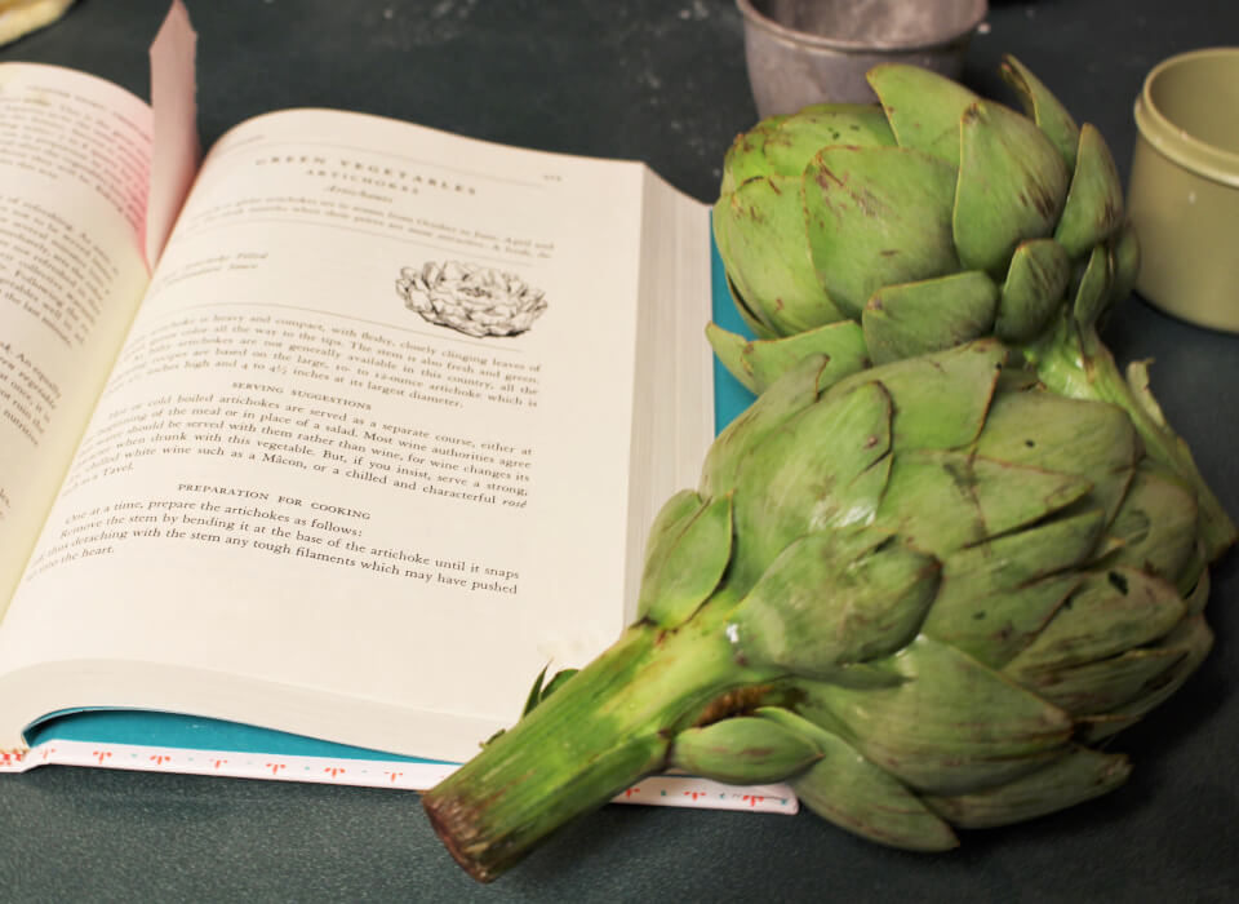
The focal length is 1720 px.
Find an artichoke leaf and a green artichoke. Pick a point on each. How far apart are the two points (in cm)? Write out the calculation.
Artichoke leaf: at (942, 722), depth ≈ 37.2 cm
Green artichoke: at (875, 616), depth ≈ 36.9 cm
Offset in the image plane ≈ 2.8 cm
Depth offset = 37.2 - 36.9 = 0.3 cm
Total distance = √(offset in the image plane² + depth offset²) = √(2.8² + 0.3²) = 2.8 cm
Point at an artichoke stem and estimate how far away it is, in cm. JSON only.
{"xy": [580, 745], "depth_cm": 39.0}
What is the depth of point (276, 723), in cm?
44.6
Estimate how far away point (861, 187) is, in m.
0.440
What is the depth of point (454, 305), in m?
0.555
